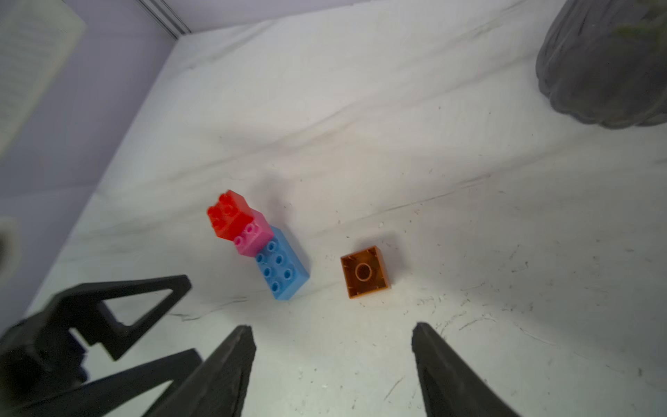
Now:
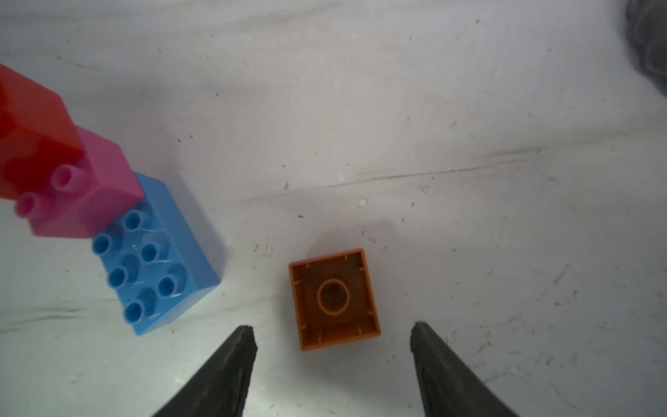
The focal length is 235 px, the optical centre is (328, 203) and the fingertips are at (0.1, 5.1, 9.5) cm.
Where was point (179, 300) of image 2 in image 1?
[293, 281]
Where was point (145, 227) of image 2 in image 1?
[276, 248]
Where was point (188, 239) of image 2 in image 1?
[293, 255]
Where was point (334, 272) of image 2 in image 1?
[363, 260]
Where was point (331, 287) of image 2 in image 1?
[362, 267]
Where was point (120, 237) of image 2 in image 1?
[266, 255]
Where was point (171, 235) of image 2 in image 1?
[286, 251]
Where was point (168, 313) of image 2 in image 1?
[288, 288]
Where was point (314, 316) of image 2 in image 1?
[355, 282]
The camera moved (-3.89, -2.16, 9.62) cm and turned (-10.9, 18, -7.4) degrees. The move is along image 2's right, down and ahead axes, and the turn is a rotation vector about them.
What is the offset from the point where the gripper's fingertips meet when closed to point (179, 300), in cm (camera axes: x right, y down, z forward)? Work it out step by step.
Same point in image 1: (293, 281)
Lens distortion: small
Corrected for the turn = (293, 281) rotated by (10.9, -18, 7.4) degrees = (207, 229)
Parallax in y = 229 − 300 = -71 px
Pixels from centre = 229 − 203 = 26 px
Depth = (focal length × move down − pixels from centre × move ahead) ÷ parallax = (235 × (-2.16) − 26 × 9.62) ÷ (-71) = (-507.6 − 250.12) ÷ (-71) = -757.72 ÷ (-71) = 10.7 cm
Right of the camera ≈ -6.8 cm
Down from the camera ≈ 4.1 cm
Offset = (right, down, depth) − fingertips = (-6.8, 4.1, 10.7) − (0.1, 5.1, 9.5) = (-6.9, -1.0, 1.2) cm
Would the fingertips close on that exact spot? no
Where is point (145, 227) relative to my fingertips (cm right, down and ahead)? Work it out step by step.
Same point in image 1: (276, 248)
Lens distortion: small
Corrected for the turn = (276, 248) rotated by (10.9, -18, 7.4) degrees = (188, 192)
Parallax in x = 188 − 145 = 43 px
Pixels from centre = 188 − 328 = -140 px
Depth = (focal length × move right − pixels from centre × move ahead) ÷ parallax = (235 × (-3.89) − (-140) × 9.62) ÷ 43 = (-914.15 − (-1346.8)) ÷ 43 = 432.65 ÷ 43 = 10.1 cm
Right of the camera = (x − centre x) × depth ÷ focal length = (145 − 328) × 10.1 ÷ 235 = -7.9 cm
Down from the camera = (y − centre y) × depth ÷ focal length = (227 − 203) × 10.1 ÷ 235 = 1.0 cm
Offset = (right, down, depth) − fingertips = (-7.9, 1.0, 10.1) − (0.1, 5.1, 9.5) = (-8.0, -4.1, 0.6) cm
Would the fingertips close on that exact spot? no
